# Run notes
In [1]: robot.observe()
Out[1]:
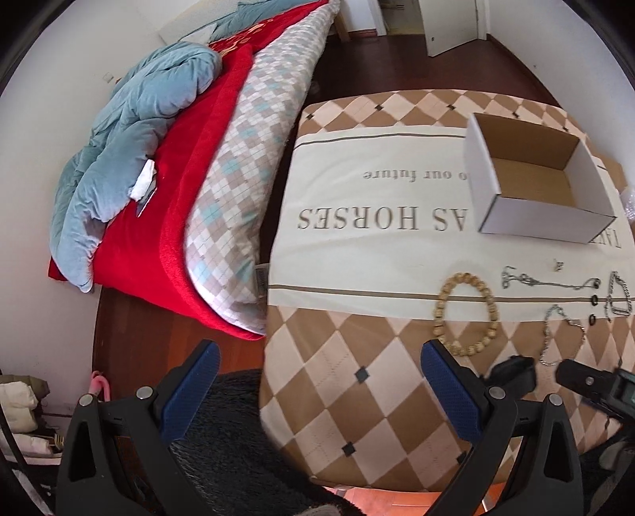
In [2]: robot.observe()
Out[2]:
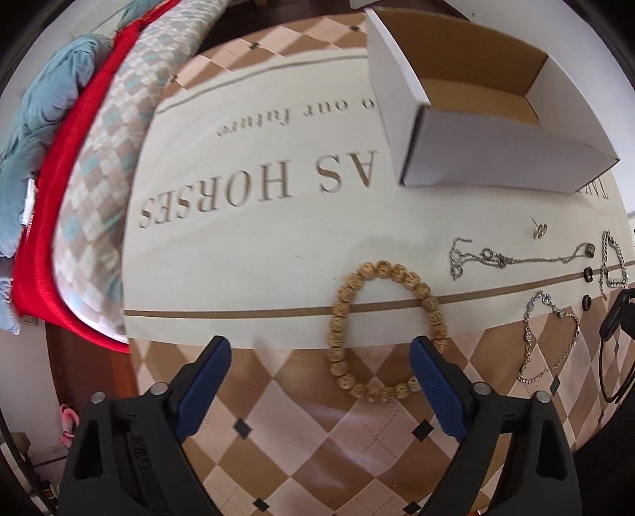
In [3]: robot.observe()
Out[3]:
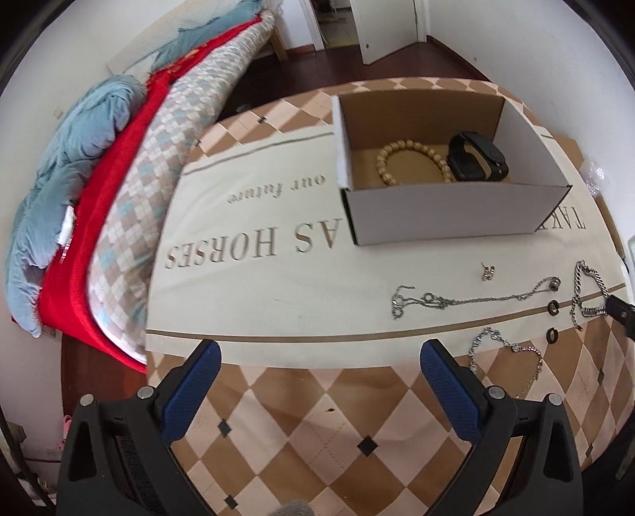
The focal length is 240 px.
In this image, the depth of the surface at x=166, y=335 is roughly 211 mm.
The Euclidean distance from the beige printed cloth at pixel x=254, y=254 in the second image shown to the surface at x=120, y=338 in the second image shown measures 282 mm.
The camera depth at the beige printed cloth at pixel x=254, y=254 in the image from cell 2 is 150 mm.
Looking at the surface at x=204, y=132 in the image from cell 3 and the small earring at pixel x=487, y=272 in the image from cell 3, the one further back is the surface at x=204, y=132 in the image from cell 3.
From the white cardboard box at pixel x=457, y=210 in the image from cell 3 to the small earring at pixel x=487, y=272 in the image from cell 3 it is 62 mm.
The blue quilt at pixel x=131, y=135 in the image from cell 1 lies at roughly 394 mm from the camera.
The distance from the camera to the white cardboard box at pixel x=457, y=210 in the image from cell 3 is 143 mm.
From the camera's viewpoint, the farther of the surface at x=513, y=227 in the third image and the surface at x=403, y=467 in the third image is the surface at x=513, y=227 in the third image.
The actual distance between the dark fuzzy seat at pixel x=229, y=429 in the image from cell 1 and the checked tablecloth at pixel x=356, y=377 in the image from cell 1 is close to 141 mm.
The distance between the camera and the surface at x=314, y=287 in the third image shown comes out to 193 mm.
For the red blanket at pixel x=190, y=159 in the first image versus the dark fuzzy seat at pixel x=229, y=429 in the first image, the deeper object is the red blanket.
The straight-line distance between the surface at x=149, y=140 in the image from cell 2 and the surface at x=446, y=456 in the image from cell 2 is 391 mm.
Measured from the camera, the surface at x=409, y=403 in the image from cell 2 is 123 mm away.
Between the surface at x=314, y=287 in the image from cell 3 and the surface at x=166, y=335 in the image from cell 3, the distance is 165 mm.
